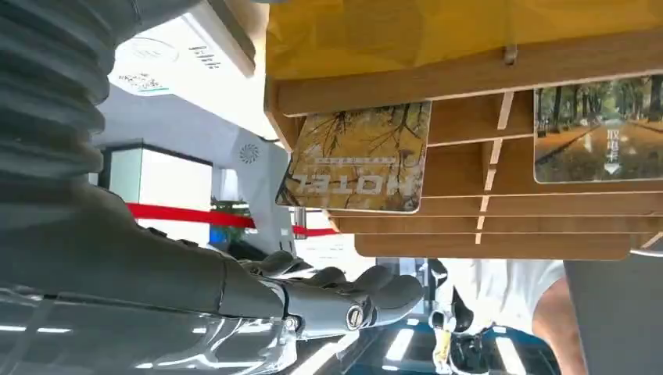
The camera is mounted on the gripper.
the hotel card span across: 55 millimeters.
